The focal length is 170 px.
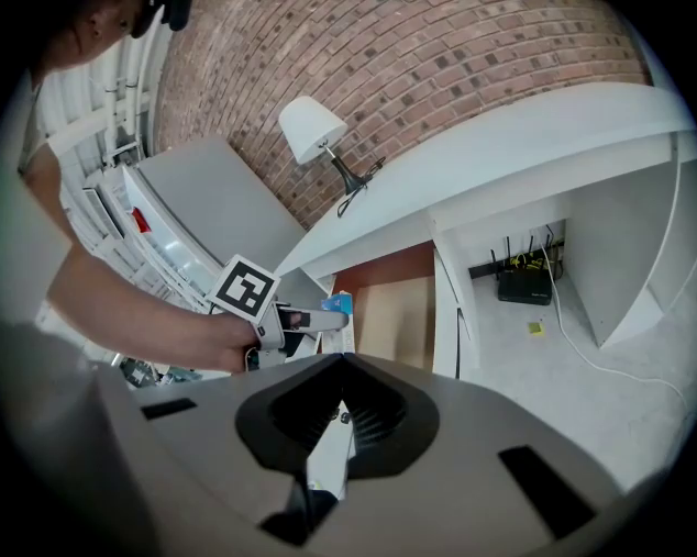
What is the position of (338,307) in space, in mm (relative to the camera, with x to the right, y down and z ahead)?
(-17, 46, 263)

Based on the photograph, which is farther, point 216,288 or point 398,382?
point 216,288

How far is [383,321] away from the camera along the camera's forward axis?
41.9cm

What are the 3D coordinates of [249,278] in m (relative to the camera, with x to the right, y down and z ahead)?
(-0.124, 0.000, 0.189)

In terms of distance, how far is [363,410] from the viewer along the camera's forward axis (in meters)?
0.082

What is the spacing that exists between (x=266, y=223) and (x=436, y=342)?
2.868ft

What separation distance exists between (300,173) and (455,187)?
34.58 inches

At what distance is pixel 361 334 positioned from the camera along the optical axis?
44.8 centimetres

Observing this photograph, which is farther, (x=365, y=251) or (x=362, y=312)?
(x=362, y=312)

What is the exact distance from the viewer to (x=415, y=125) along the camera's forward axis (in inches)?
18.71

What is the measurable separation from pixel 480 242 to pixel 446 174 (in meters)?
0.672

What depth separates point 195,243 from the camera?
506mm

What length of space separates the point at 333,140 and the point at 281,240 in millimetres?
540

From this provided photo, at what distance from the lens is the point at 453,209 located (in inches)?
7.78

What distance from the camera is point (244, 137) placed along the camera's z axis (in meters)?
0.677

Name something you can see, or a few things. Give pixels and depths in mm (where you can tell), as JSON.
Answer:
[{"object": "box", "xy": [339, 304], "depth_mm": 262}, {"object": "router", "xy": [523, 286]}]

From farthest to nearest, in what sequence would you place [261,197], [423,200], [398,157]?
1. [261,197]
2. [398,157]
3. [423,200]

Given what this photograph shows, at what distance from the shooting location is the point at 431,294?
0.354 meters
